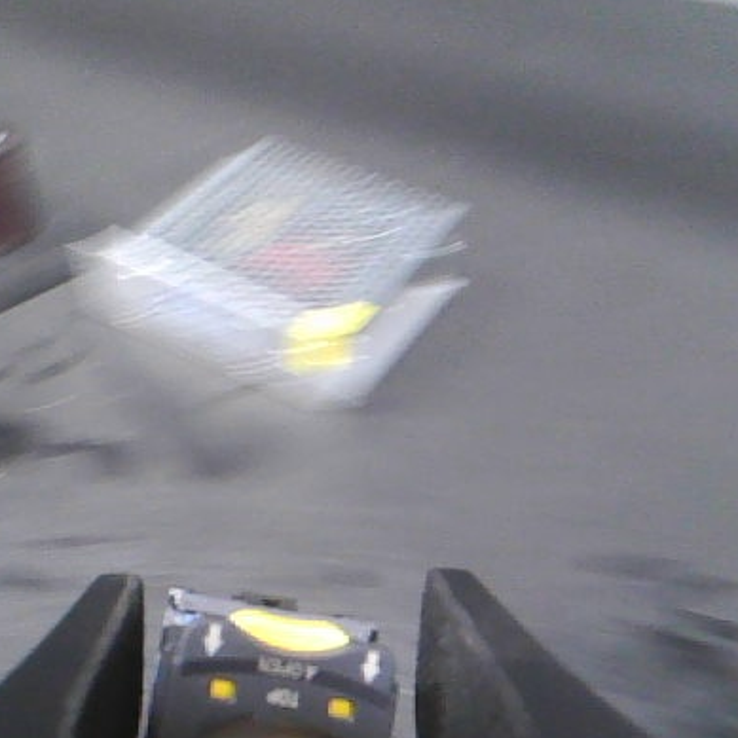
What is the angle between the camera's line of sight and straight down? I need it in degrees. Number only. 49
